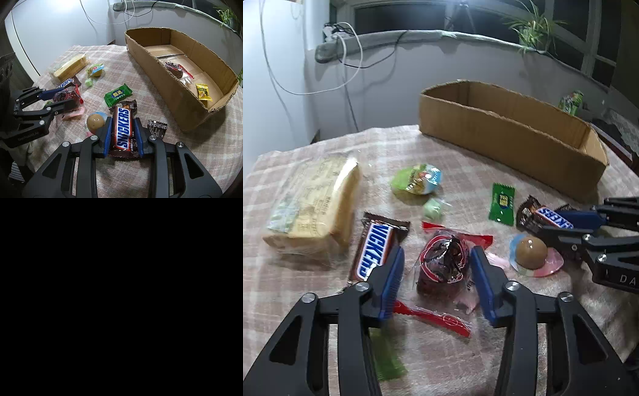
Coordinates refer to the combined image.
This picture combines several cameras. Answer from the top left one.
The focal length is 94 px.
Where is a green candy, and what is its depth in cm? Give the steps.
Position in the image: (117, 94)
Opposite edges: (105, 102), (129, 87)
Apparent size = √((129 − 105)² + (102 − 87)²) = 28 px
Real size ≈ 4.6 cm
Depth = focal length × real size / apparent size = 94 × 4.6 / 28 = 15.4 cm
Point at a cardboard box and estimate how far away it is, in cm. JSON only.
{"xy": [167, 85], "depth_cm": 10.4}
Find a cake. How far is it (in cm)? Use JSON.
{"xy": [65, 97], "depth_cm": 13.3}
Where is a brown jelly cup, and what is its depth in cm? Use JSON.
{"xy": [95, 120], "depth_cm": 11.8}
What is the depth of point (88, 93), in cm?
17.0
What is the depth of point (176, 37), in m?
0.21
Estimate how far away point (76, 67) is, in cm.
21.0
